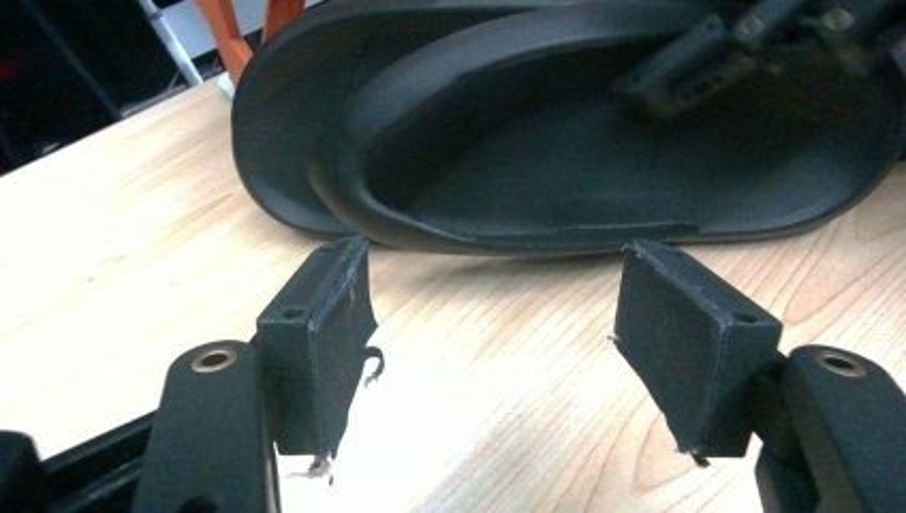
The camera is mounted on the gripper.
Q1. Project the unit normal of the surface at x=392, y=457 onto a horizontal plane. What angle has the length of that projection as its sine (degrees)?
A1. 0

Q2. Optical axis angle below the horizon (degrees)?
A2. 47

